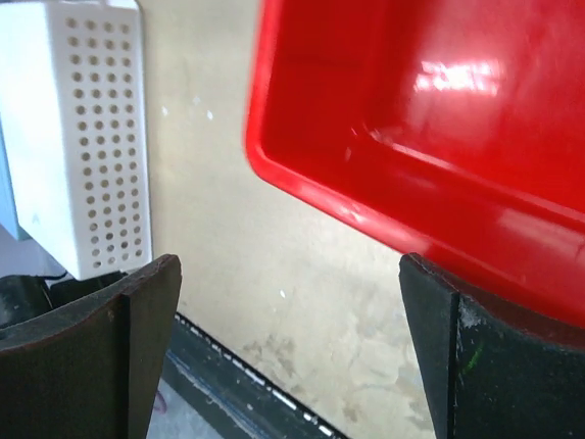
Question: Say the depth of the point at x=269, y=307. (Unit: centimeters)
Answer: 35.3 centimeters

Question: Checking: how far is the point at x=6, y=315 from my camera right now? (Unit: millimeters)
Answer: 461 millimeters

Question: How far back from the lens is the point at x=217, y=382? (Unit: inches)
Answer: 17.0 inches

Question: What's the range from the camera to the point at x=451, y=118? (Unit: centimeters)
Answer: 21.3 centimeters

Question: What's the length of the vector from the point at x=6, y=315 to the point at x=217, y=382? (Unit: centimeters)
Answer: 26.2 centimeters

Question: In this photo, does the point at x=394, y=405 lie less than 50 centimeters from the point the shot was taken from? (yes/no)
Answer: yes

